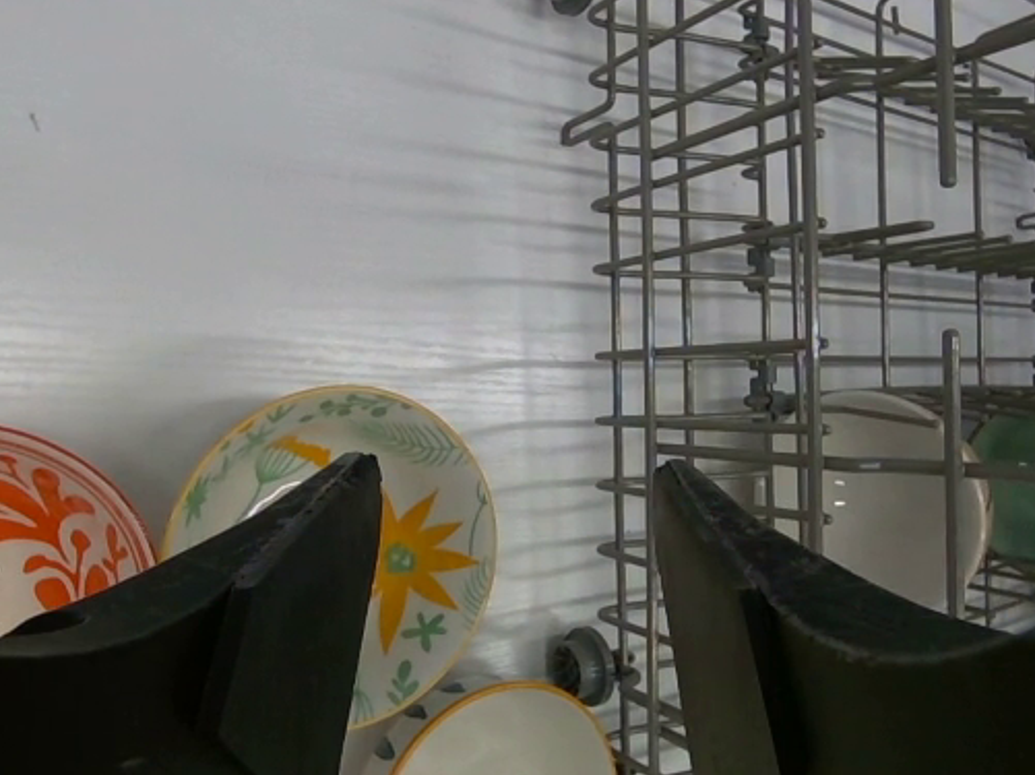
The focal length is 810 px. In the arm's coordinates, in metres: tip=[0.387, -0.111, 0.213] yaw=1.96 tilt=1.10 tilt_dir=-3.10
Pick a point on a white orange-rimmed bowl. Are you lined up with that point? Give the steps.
White orange-rimmed bowl: at (492, 771)
Where the gripper would land if lowered vertically: (268, 468)
Error right in the image: about 0.100 m
Error up in the image: about -0.132 m
Image right, in the arm's axes = (cos(yaw), sin(yaw)) = (cos(1.96), sin(1.96)) = (-0.379, 0.925)
Image up, in the arm's axes = (-sin(yaw), cos(yaw)) = (-0.925, -0.379)
Move = error right * image right + error up * image up = 0.100 * (-0.379, 0.925) + (-0.132) * (-0.925, -0.379) = (0.084, 0.143) m
Goal = tip + move = (0.387, -0.111) + (0.084, 0.143) = (0.471, 0.032) m
Distance to move = sqrt(0.084^2 + 0.143^2) = 0.166 m
Lined up (within 0.02 m)? 0.166 >= 0.02, so no
